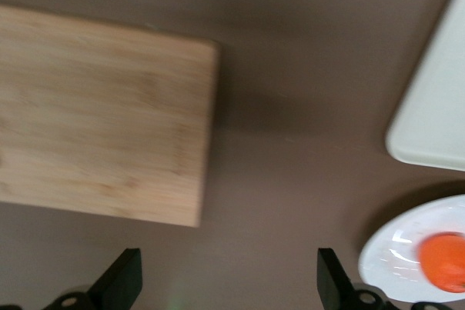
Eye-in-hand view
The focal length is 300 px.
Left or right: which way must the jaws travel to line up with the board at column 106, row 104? left
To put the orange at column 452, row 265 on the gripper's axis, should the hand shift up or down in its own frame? down
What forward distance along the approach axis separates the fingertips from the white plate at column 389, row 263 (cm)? 25.0
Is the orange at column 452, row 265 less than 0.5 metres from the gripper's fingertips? yes
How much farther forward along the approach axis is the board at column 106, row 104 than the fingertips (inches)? 5.3
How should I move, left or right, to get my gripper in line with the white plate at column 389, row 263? right
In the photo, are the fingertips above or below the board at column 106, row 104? below
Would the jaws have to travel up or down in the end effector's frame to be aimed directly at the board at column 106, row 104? up
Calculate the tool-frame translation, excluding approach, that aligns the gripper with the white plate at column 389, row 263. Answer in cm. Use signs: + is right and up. (21.1, -13.5)
